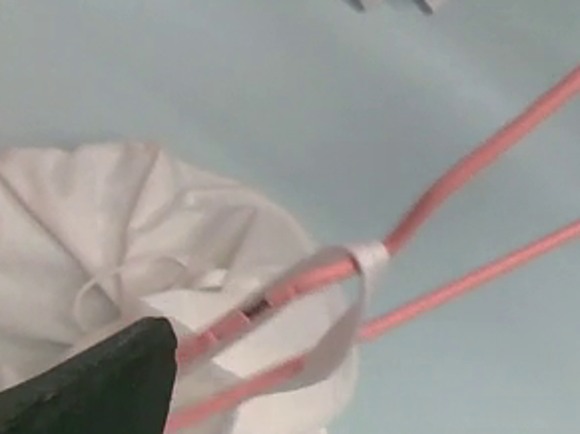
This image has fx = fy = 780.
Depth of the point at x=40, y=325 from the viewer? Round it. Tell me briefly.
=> The point at x=40, y=325 appears at a camera distance of 40 centimeters.
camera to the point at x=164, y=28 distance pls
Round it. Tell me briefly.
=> The point at x=164, y=28 has a depth from the camera of 49 centimeters.
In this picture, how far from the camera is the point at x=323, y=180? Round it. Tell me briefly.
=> From the viewpoint of this photo, the point at x=323, y=180 is 48 centimeters away.
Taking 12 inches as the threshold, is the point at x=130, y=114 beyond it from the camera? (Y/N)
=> Y
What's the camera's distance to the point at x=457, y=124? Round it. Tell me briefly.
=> The point at x=457, y=124 lies at roughly 53 centimeters from the camera.
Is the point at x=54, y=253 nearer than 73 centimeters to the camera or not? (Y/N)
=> Y
